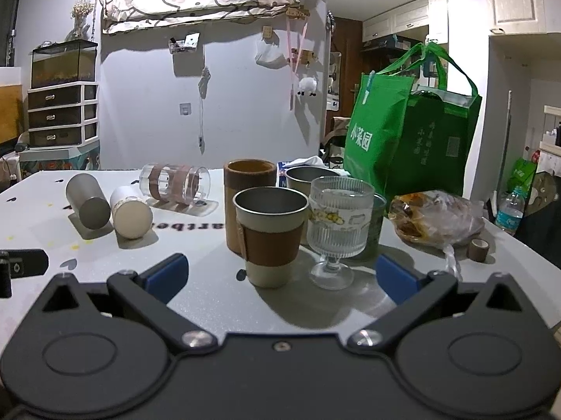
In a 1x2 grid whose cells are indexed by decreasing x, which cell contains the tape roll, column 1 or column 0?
column 0
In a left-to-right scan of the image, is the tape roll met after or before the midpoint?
after
